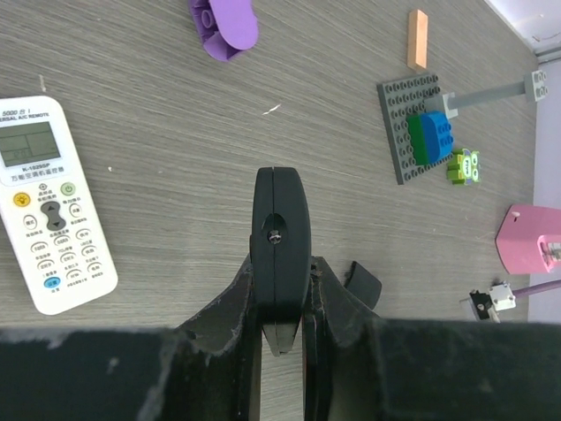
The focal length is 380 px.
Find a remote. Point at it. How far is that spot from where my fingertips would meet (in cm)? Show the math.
Where the fingertips would meet: pixel (287, 260), depth ≈ 14.9 cm
Remote: pixel (18, 130), depth ≈ 22.3 cm
Ahead = object depth - fingertip depth = 22.3 - 14.9 = 7.4 cm
Right of the fingertips ≈ -16.1 cm
Down from the fingertips ≈ -6.7 cm
Straight-line distance = sqrt(ahead^2 + right^2 + down^2) = sqrt(7.4^2 + (-16.1)^2 + (-6.7)^2) = 18.9 cm
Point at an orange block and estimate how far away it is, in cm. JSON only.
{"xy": [416, 18], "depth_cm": 50.5}
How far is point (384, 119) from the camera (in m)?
0.475
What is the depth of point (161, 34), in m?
0.299
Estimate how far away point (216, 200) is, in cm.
32.8
